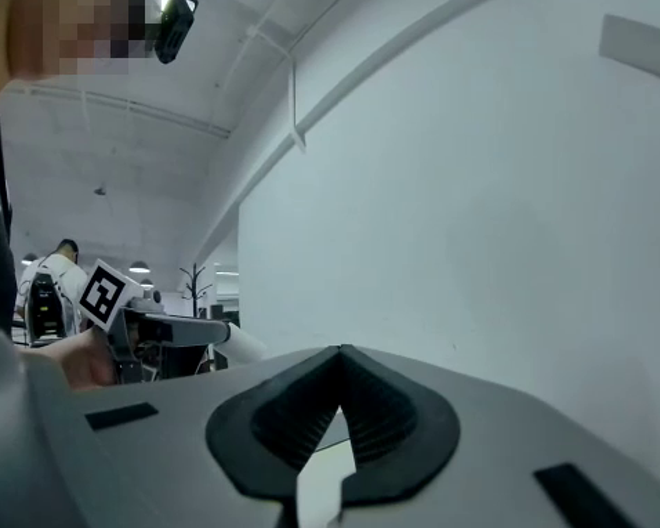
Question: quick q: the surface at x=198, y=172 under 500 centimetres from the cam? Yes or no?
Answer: yes

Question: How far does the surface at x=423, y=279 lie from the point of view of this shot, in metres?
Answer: 0.555 metres

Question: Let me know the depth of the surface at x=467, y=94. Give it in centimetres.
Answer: 42.5 centimetres

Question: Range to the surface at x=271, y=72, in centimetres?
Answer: 148.6 centimetres

